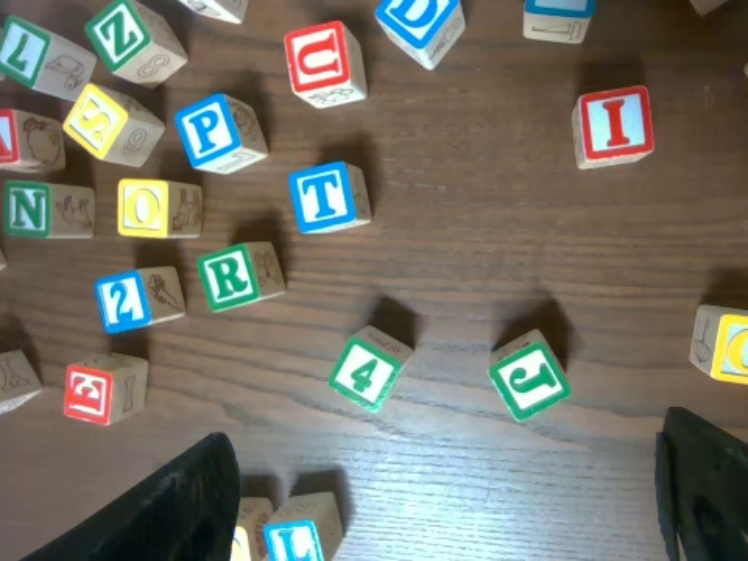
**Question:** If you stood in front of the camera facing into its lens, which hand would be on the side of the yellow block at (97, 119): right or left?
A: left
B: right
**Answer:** B

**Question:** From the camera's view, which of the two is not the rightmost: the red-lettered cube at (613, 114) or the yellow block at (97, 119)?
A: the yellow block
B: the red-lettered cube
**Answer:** A

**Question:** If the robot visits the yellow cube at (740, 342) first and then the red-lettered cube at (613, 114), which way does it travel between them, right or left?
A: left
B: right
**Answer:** A

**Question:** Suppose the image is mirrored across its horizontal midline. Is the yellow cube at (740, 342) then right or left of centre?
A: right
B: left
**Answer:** A

